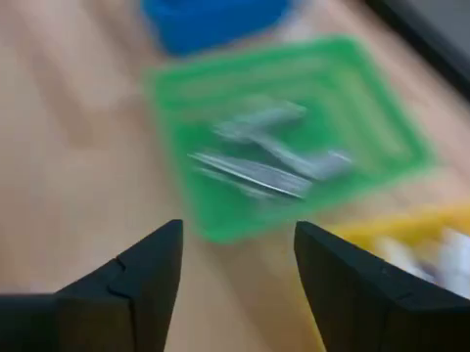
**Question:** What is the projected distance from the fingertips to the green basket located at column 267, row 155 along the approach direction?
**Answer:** ~121 millimetres

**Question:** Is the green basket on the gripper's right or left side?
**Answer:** Right

